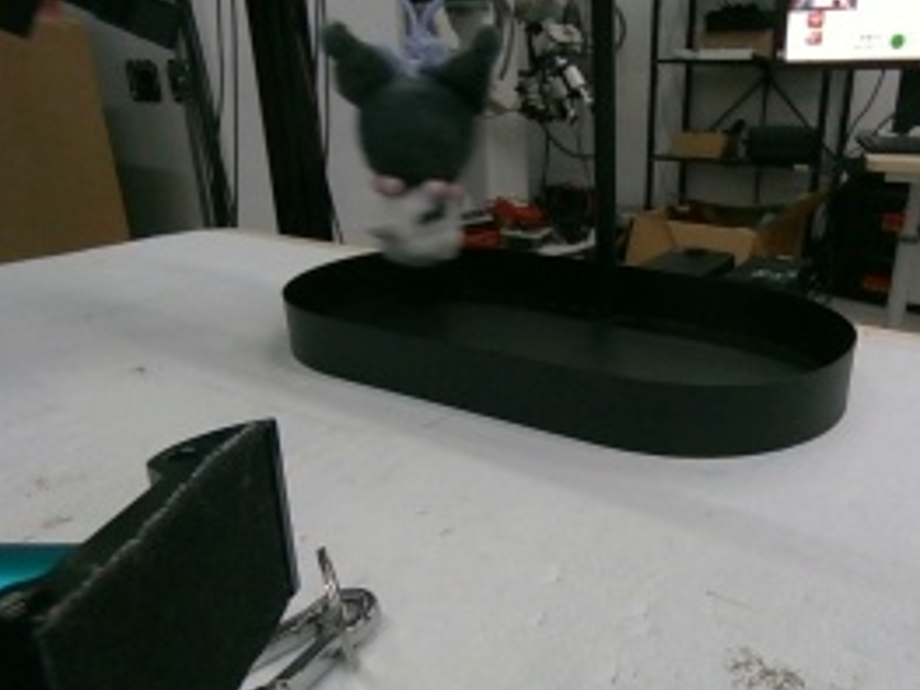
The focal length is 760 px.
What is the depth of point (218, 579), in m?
0.072
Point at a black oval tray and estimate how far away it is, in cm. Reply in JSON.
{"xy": [701, 390], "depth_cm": 27.7}
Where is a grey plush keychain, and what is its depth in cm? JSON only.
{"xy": [418, 103], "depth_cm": 40.0}
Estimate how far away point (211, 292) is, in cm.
50.3
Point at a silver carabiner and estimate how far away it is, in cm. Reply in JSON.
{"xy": [320, 635], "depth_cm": 19.2}
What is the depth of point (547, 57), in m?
2.915
